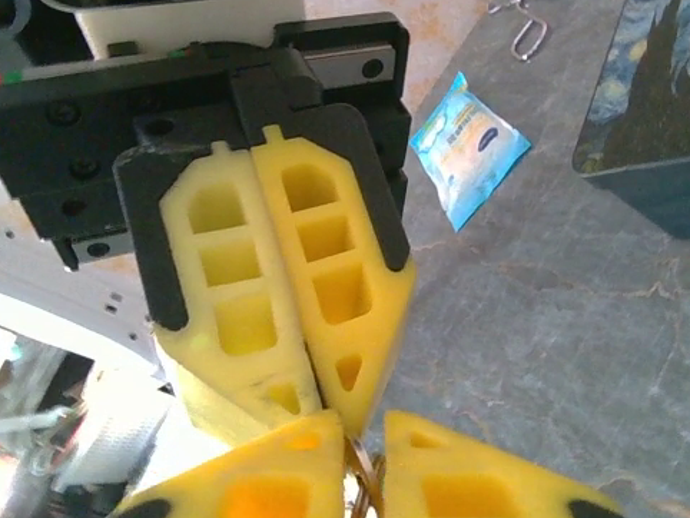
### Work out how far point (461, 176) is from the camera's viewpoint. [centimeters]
Its depth is about 48.6 cm.

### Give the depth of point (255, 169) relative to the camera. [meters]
Roughly 0.112 m.

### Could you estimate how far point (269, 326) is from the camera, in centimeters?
About 10.6 cm.

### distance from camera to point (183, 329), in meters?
About 0.099 m from the camera.

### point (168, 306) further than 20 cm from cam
No

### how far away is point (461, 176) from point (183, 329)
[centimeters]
About 41.7 cm apart.

